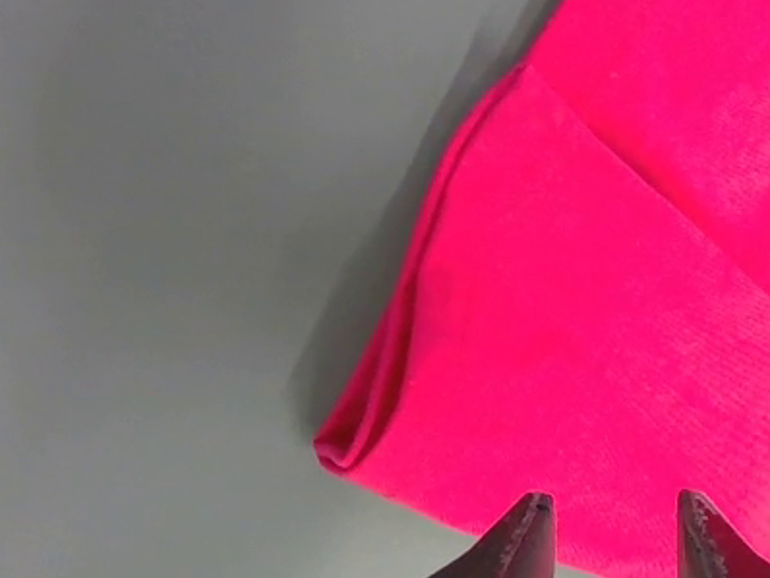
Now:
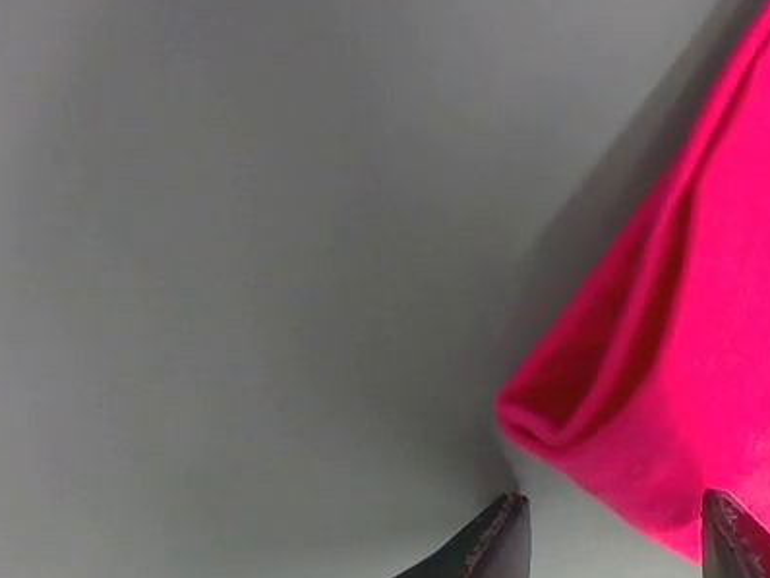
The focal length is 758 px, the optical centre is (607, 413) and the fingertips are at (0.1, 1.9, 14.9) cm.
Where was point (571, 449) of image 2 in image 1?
[357, 466]
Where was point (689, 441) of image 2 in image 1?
[463, 452]
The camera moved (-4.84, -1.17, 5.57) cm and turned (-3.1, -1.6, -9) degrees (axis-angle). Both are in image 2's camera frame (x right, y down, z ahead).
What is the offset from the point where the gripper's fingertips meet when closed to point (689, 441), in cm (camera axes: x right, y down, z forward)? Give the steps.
Same point in image 1: (463, 452)
Lens distortion: small
Without the rotation = (463, 452) rotated by (3.1, 1.6, 9) degrees = (484, 390)
Parallax in x = 484 − 689 = -205 px
Pixels from centre = 484 − 607 = -123 px
Depth = (focal length × move right − pixels from centre × move ahead) ÷ parallax = (758 × (-4.84) − (-123) × 5.57) ÷ (-205) = (-3668.72 − (-685.11)) ÷ (-205) = -2983.61 ÷ (-205) = 14.6 cm
Right of the camera = (x − centre x) × depth ÷ focal length = (689 − 607) × 14.6 ÷ 758 = 1.6 cm
Down from the camera = (y − centre y) × depth ÷ focal length = (441 − 413) × 14.6 ÷ 758 = 0.5 cm
From the fingertips = (right, down, depth) − fingertips = (1.6, 0.5, 14.6) − (0.1, 1.9, 14.9) = (1.5, -1.4, -0.3) cm
Is that point where the fingertips would close? maybe
